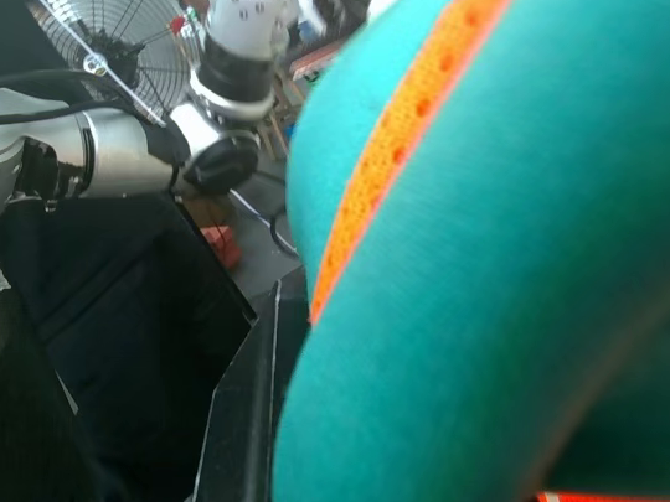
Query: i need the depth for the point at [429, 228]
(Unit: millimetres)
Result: 51 millimetres
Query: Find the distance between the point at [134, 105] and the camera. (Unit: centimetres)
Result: 36.5 centimetres
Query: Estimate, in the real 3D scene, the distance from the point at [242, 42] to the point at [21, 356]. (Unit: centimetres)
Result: 24.1 centimetres
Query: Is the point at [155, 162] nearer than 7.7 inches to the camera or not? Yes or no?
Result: No
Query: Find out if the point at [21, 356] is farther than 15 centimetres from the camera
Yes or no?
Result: Yes
